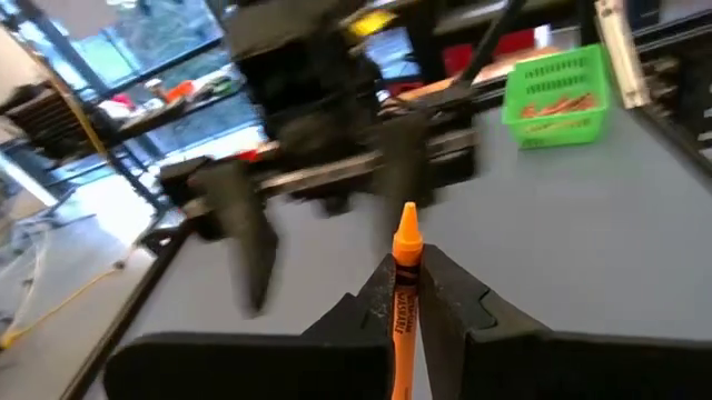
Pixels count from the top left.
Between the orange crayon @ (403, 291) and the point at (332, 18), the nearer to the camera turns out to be the orange crayon @ (403, 291).
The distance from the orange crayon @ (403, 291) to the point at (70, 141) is 262.6 cm.
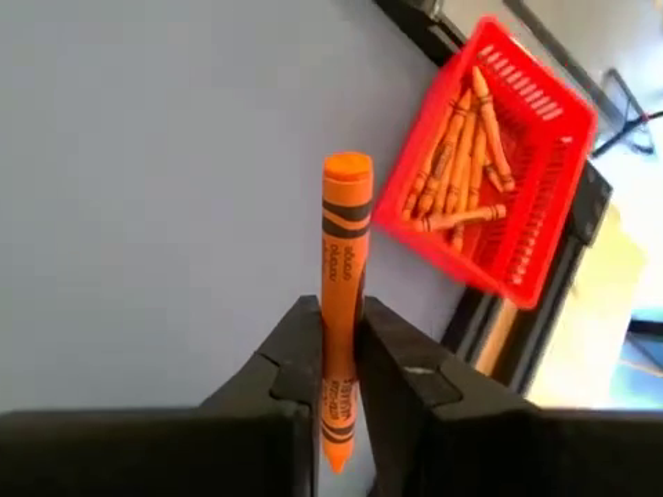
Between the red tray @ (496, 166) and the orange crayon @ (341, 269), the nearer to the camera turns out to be the orange crayon.
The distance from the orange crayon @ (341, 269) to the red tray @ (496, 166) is 28.2 cm.
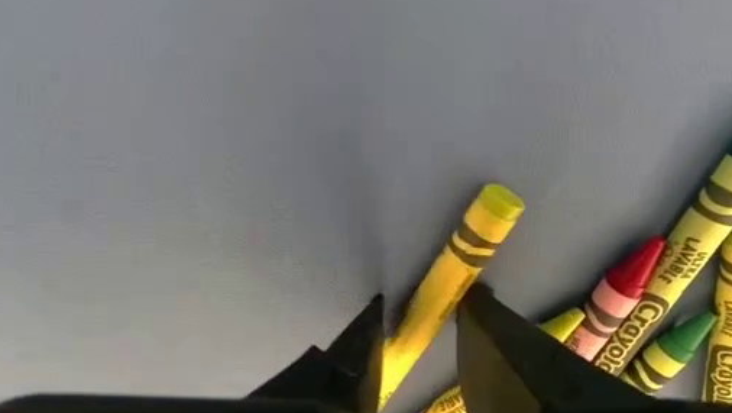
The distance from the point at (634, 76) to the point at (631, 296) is 4.7 cm.
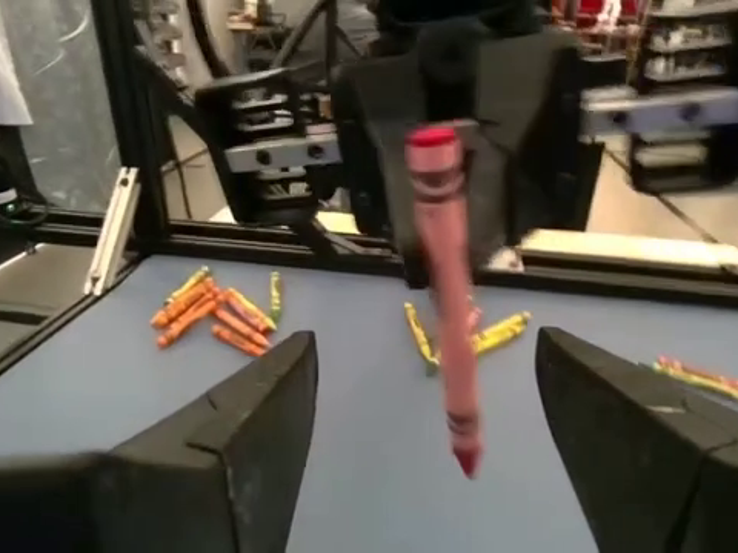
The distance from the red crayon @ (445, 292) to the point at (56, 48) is 309.8 cm.
